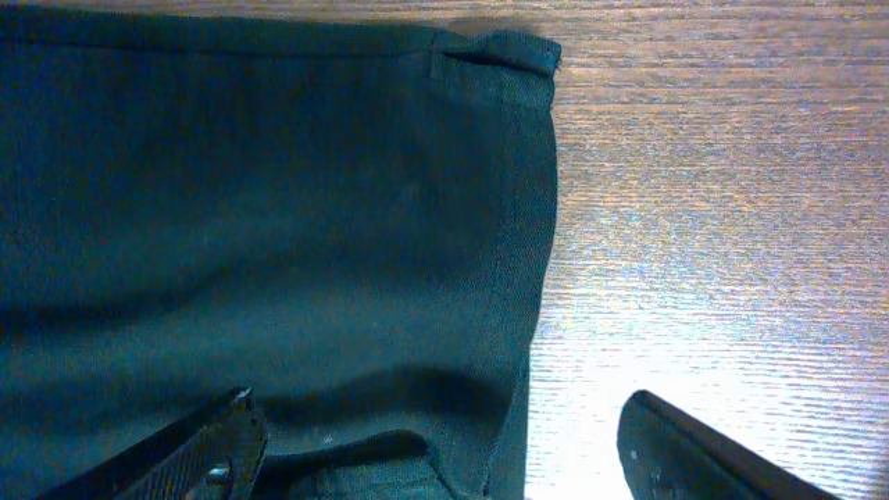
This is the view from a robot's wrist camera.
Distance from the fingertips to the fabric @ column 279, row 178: 109 mm.
